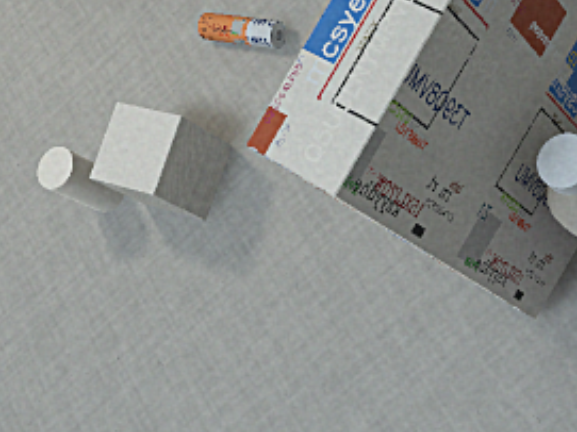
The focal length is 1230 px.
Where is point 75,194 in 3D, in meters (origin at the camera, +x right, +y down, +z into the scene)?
(-0.161, -0.016, 0.952)

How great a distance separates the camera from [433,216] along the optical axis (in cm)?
62.8

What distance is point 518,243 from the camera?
0.71 meters

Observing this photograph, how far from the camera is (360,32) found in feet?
1.88

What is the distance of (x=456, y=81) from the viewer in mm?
588

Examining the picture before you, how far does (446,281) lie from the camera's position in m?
0.82

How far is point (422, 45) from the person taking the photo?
0.55 metres

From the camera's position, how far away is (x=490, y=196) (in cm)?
66.5

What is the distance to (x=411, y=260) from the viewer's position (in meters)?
0.84

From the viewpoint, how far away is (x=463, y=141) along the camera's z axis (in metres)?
0.62

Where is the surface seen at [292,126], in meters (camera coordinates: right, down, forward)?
(0.002, -0.042, 0.578)
